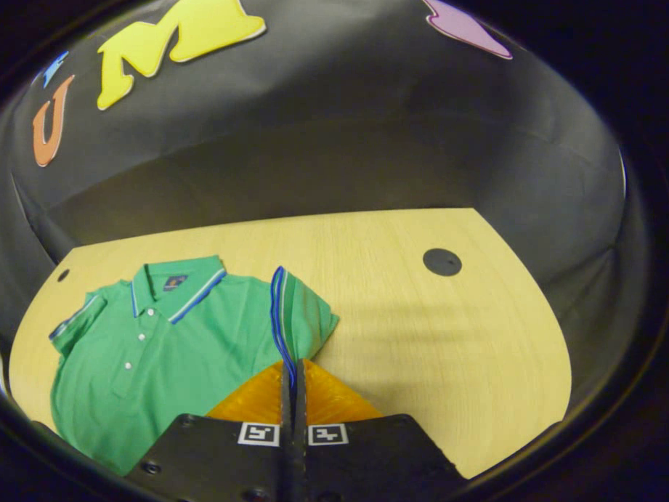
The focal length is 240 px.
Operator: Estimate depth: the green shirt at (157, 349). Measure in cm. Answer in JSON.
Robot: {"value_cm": 17.8}
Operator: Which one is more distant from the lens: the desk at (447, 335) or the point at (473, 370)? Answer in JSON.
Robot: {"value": "desk at (447, 335)"}
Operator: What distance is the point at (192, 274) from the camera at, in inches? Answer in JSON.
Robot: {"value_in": 11.2}
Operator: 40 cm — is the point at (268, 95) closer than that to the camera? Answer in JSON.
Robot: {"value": true}
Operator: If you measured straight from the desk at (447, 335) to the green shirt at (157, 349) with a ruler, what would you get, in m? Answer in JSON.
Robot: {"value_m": 0.310}
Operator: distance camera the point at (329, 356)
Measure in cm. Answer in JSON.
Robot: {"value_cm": 19.2}
